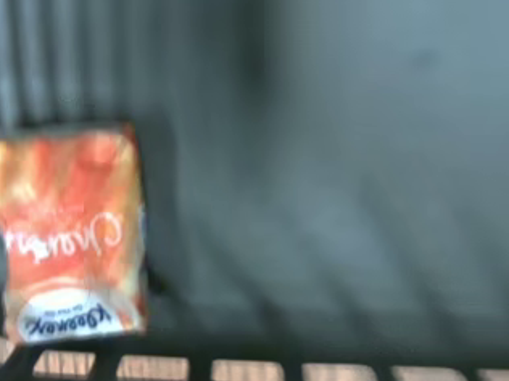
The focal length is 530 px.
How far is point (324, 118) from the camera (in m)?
0.209
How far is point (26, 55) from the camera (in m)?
0.194
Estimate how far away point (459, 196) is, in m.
0.221
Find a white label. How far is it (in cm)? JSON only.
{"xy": [65, 314], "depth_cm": 19.5}
